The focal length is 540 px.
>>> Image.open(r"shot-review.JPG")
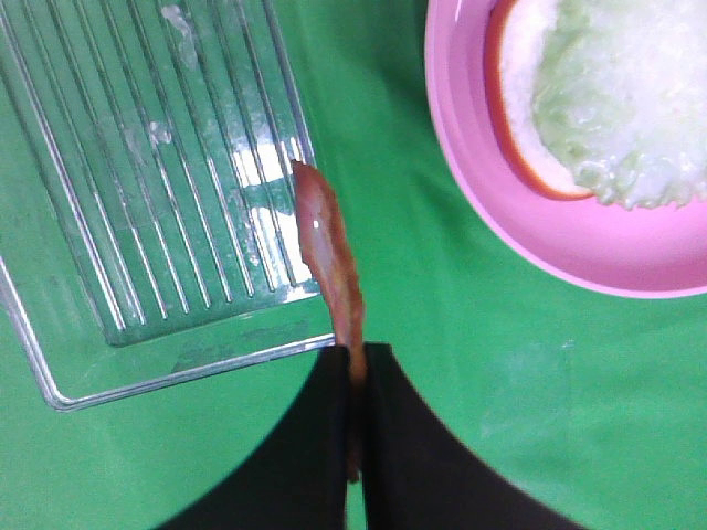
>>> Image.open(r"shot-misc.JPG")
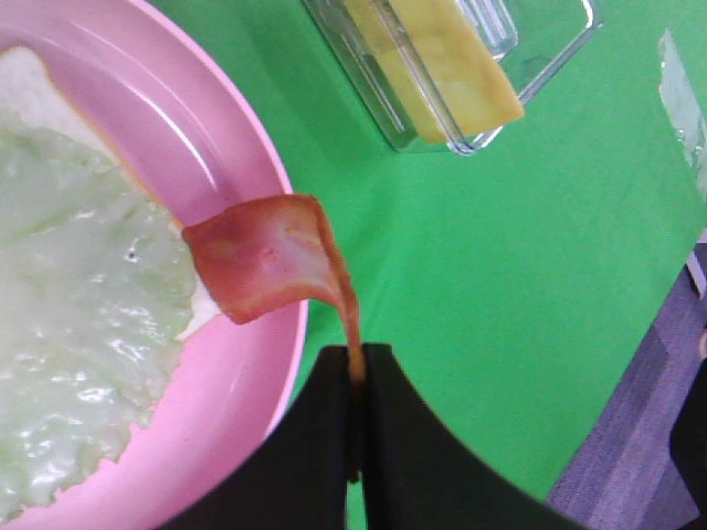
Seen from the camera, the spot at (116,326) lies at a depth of 0.174 m.
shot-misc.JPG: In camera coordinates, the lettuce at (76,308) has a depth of 0.168 m.
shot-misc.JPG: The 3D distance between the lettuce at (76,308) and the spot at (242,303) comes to 0.050 m.
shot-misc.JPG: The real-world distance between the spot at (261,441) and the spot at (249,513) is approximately 0.140 m.
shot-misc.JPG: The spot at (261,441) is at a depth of 0.194 m.
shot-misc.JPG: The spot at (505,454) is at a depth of 0.306 m.
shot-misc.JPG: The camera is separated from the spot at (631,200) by 0.379 m.
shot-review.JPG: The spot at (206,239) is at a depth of 0.262 m.
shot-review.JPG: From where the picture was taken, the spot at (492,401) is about 0.287 m away.
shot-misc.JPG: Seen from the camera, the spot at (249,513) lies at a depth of 0.062 m.
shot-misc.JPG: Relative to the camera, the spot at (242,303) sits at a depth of 0.184 m.
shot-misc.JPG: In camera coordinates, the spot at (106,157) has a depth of 0.177 m.
